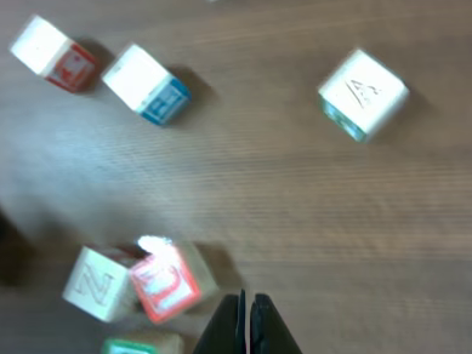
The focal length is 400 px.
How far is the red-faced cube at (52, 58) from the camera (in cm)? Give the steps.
Actual size ≈ 2.8 cm
Edges: (40, 75), (68, 39)
Apparent size = √((68 - 40)² + (75 - 39)²) = 46 px
Distance = focal length × actual size / apparent size = 400 × 2.8 / 46 = 24.3 cm
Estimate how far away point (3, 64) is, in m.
0.284
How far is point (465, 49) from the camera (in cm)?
21.4
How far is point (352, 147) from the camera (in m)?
0.218
